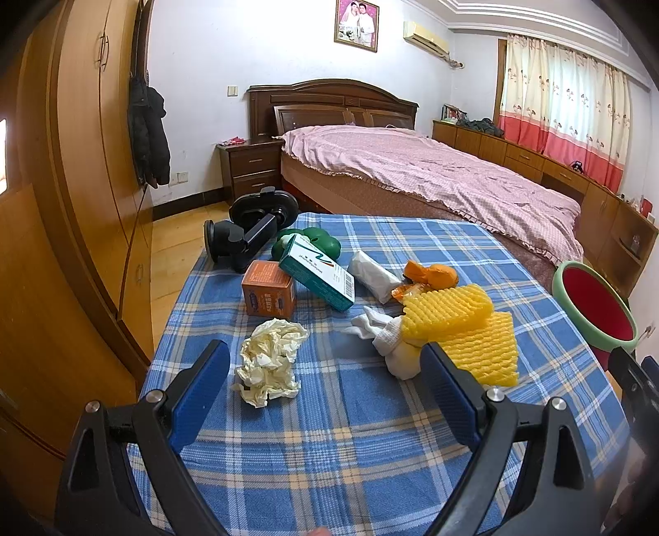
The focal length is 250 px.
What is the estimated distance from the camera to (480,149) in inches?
99.06

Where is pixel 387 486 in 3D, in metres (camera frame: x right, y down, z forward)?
(0.044, 0.154, 0.130)

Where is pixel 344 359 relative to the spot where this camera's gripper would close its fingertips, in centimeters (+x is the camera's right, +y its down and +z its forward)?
(1.7, 4.6, 9.6)

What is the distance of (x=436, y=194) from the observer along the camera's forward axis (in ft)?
3.00

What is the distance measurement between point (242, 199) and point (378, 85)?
276.3 centimetres

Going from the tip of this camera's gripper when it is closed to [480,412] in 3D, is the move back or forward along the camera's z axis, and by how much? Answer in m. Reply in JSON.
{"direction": "back", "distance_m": 0.071}

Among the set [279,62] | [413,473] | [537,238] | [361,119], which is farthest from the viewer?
[361,119]

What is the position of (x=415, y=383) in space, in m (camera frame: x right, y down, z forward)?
(0.080, 0.100, 0.205)

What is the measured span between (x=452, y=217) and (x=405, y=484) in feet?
2.94

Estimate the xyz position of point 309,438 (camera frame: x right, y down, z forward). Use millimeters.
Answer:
(-13, 125, 163)

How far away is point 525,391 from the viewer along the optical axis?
0.18 m

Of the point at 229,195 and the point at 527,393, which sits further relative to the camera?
the point at 229,195

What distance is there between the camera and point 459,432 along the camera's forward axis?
0.07 meters

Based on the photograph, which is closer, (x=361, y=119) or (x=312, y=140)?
(x=312, y=140)

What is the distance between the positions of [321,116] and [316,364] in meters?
2.30

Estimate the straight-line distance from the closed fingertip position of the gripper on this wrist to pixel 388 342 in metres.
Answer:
0.10

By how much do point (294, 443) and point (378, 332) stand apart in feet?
0.39

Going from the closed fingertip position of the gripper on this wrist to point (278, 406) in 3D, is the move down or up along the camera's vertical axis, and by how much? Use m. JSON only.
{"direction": "down", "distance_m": 0.075}

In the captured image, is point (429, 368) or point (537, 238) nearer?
point (429, 368)

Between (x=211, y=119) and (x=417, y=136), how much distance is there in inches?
80.57

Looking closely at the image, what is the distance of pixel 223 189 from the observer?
1.94m

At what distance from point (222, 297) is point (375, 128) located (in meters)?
2.49

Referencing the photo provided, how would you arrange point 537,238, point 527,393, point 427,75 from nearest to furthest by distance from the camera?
point 527,393, point 537,238, point 427,75

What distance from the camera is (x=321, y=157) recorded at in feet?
4.68

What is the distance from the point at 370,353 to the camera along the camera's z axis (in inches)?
9.12

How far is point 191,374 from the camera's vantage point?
7.9 centimetres

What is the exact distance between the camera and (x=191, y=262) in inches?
51.01
